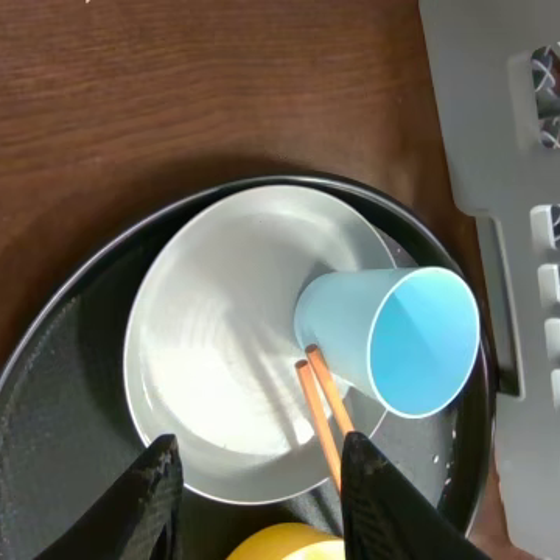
> How much further along its pointing direction must the tool tip go to reach the level of the shallow black tray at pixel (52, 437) in centimetres? Leave out the unit.
12.6
> Would the gripper have to move left or right to meet the shallow black tray?
left
